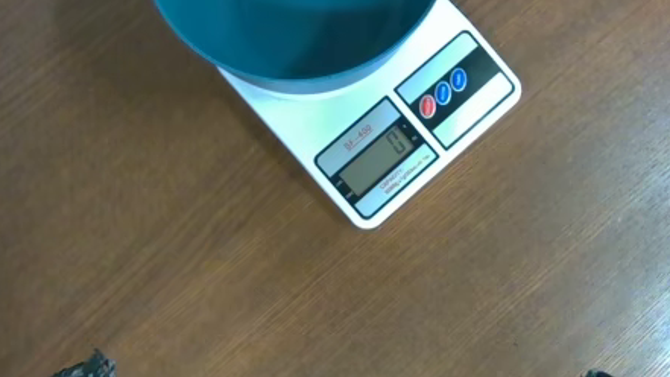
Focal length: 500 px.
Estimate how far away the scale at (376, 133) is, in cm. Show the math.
Real size ≈ 15.3 cm
Edges: (293, 153), (458, 9)
Size in the image = √((458 - 293)² + (153 - 9)²) = 219 px
Depth = focal length × real size / size in the image = 500 × 15.3 / 219 = 34.9 cm
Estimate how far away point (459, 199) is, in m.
0.350
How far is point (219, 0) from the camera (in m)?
0.320
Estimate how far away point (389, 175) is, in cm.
33.6
